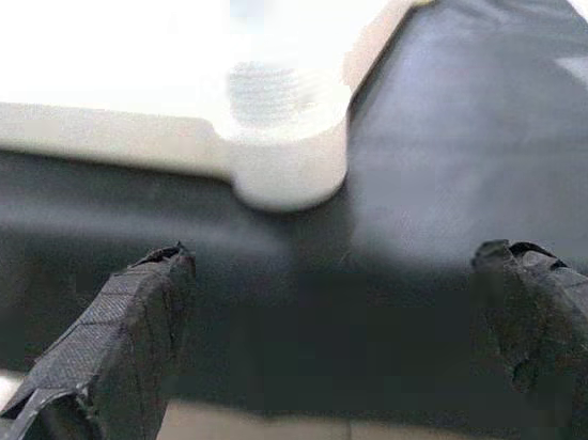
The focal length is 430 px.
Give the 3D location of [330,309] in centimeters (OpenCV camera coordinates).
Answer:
(1.5, 3.7, 17.9)

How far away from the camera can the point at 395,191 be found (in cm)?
20.6

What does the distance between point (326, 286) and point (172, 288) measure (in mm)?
94

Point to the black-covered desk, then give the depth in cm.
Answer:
[459, 178], 21.0 cm

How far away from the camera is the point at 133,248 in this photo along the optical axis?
0.628 ft

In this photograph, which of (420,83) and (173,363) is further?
(420,83)

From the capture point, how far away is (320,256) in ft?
0.576

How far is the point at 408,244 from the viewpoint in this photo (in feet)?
0.583

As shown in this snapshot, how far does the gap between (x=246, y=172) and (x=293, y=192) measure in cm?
2.3

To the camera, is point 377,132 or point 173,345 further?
point 377,132

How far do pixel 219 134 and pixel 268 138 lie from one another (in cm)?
2.8

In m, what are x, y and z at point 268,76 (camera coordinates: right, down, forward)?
(-0.010, -0.055, 0.167)

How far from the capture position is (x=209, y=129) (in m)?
0.202

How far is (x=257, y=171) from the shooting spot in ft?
0.623

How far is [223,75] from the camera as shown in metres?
0.172

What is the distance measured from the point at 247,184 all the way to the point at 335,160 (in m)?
0.041

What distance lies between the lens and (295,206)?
0.650ft

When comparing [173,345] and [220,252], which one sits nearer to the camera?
[173,345]
